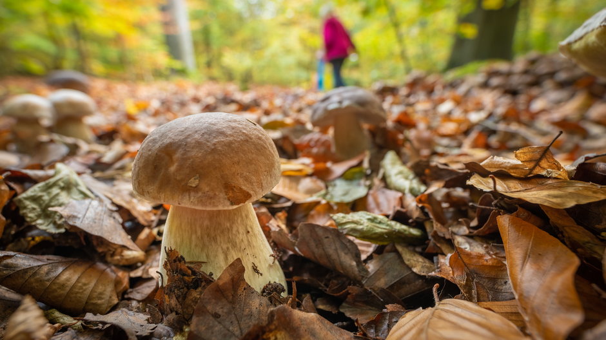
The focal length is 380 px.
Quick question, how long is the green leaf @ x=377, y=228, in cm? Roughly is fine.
7 centimeters
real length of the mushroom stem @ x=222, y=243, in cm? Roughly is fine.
8 centimeters
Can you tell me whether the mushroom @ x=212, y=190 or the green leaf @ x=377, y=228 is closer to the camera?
the mushroom
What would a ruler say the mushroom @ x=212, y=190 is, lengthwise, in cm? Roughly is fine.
11 centimeters
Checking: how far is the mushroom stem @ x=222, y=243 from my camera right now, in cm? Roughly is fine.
25 centimeters
